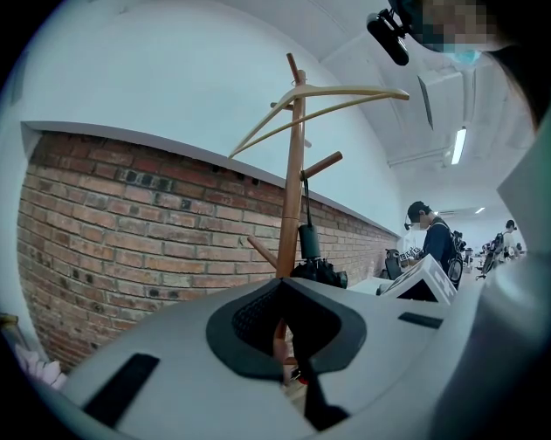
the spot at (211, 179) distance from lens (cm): 49.2
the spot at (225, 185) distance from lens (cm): 52.5
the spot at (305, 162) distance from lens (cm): 61.3
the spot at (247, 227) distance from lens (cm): 57.6
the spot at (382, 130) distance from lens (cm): 176.1
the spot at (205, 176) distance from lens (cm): 47.9
